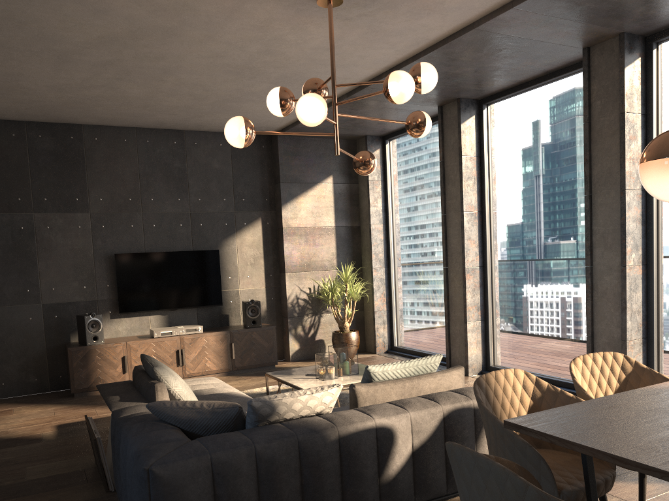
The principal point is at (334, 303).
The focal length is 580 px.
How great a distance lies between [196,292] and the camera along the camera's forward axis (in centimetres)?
727

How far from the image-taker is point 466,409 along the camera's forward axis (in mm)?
3134

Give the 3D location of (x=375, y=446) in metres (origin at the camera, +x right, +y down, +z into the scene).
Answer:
(0.21, 0.71, 2.87)

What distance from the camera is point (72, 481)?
3.81 metres

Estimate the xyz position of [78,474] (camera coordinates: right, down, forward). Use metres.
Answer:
(-1.74, 1.17, 3.93)

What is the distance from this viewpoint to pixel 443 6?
155 inches

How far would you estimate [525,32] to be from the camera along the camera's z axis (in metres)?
4.34

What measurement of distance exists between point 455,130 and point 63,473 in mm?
4967

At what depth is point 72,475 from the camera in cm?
391

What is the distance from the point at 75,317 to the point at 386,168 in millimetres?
4401

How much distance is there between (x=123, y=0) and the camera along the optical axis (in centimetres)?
360

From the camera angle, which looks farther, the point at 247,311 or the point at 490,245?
the point at 247,311

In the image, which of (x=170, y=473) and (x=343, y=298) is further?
(x=343, y=298)

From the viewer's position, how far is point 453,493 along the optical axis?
3.15m

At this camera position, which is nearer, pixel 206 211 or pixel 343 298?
pixel 206 211

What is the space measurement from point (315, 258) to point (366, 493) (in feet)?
17.4

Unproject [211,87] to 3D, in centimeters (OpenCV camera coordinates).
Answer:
(-117, -206, 550)

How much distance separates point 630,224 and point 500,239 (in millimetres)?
1706

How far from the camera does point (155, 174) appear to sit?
7050 millimetres

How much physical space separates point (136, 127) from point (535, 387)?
233 inches

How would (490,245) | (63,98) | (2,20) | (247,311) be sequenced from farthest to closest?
(247,311) > (490,245) > (63,98) > (2,20)

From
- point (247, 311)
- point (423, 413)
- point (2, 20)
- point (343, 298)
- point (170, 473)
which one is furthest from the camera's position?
point (343, 298)

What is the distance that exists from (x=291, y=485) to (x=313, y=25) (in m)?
3.20
